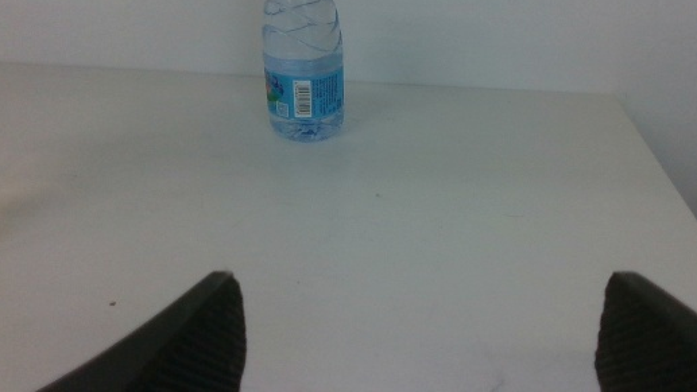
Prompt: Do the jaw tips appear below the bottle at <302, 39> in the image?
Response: yes

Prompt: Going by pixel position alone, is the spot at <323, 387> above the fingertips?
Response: no

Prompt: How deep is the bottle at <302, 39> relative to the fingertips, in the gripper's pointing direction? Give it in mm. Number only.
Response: 383

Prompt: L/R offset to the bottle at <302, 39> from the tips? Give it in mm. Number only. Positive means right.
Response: -80

